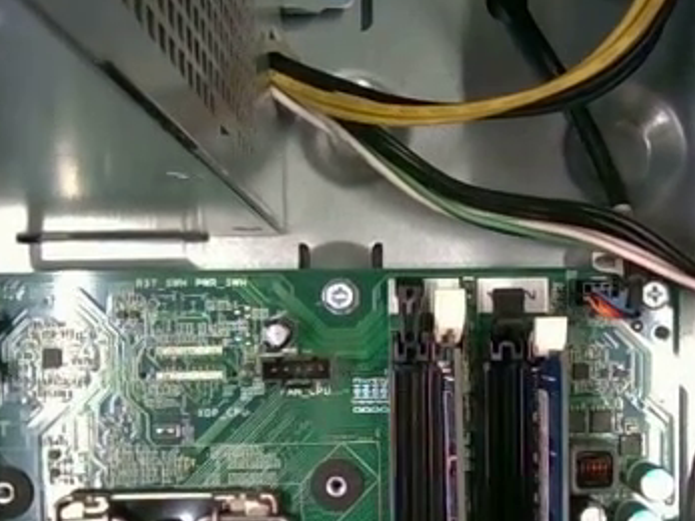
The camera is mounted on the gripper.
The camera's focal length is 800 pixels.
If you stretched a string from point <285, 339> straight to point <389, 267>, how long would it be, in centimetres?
~3.4 cm
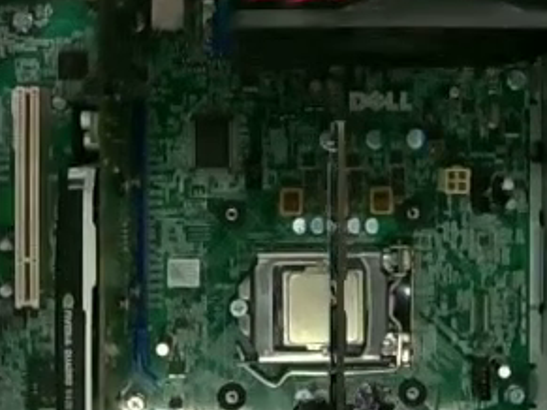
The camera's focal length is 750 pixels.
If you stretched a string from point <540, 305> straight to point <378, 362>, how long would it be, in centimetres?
~7.8 cm
